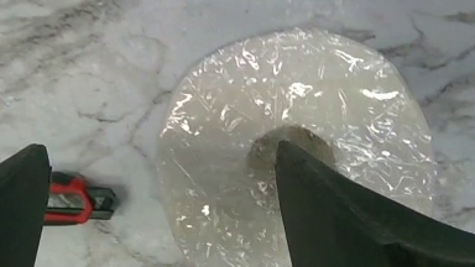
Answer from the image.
### Determine the axial distance between the fingertips and the red-and-black utility knife seen at (x=76, y=200). Give it in inches.
2.4

### Sideways adjustment for the red-and-black utility knife seen at (x=76, y=200), in inches?
2.3 left

